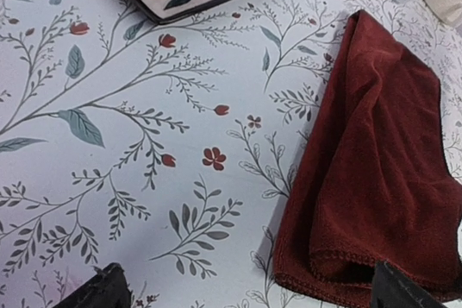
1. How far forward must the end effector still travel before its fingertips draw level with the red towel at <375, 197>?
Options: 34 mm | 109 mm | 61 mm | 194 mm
109 mm
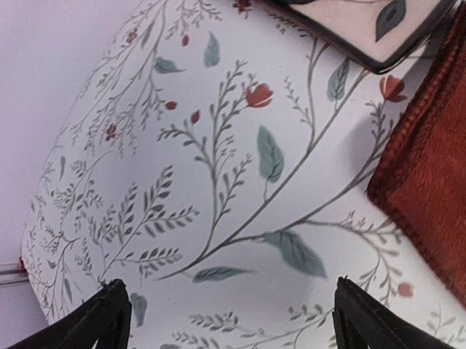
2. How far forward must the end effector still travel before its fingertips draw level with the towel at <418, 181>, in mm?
8 mm
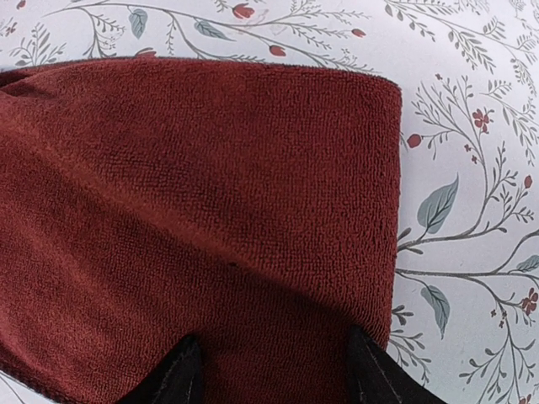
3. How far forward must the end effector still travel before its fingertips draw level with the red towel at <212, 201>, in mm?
20 mm
